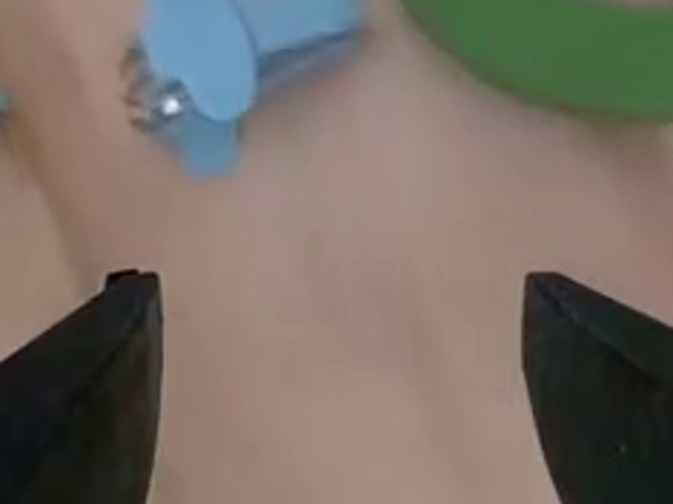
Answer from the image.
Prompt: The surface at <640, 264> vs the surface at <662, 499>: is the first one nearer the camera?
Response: No

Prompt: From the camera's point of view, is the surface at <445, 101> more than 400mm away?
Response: No

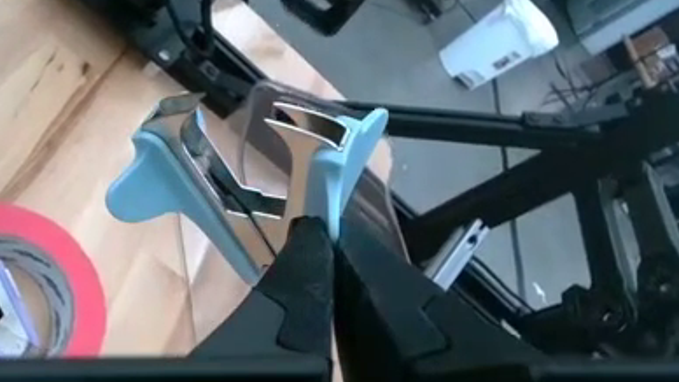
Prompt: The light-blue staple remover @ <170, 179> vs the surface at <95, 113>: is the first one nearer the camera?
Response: Yes

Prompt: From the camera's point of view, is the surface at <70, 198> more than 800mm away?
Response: No

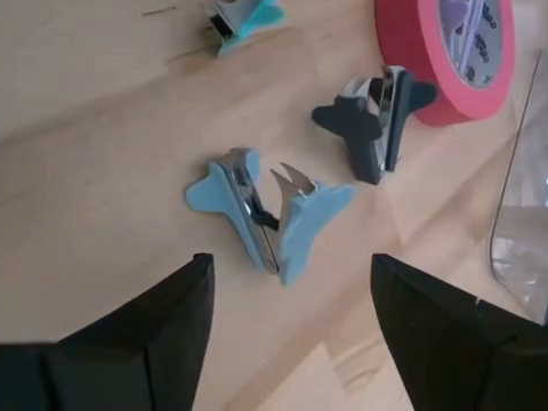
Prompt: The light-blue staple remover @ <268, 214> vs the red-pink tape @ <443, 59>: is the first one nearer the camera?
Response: Yes

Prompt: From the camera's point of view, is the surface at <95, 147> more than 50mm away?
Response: Yes

